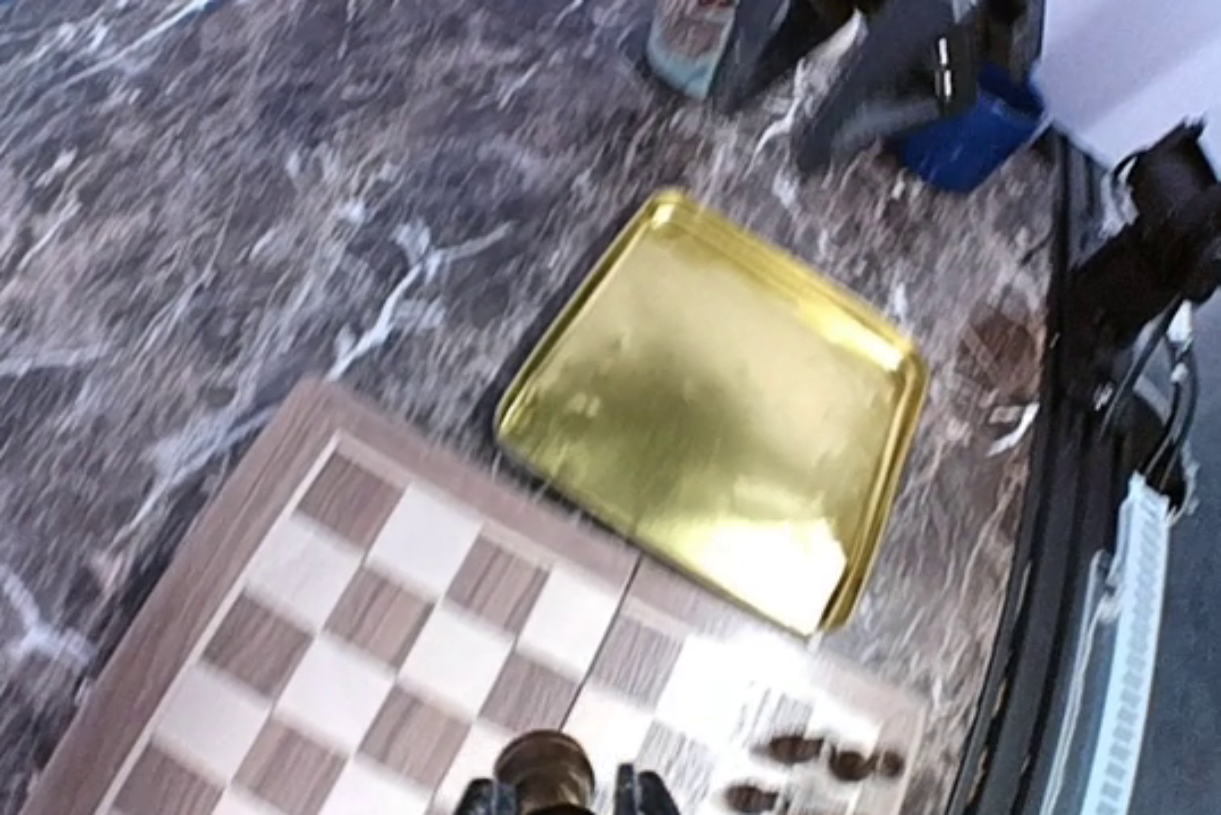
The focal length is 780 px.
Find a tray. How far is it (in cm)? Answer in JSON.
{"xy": [716, 400], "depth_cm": 35.2}
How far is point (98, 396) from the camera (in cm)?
29.4
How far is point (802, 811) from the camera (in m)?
0.251
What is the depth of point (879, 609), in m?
0.322
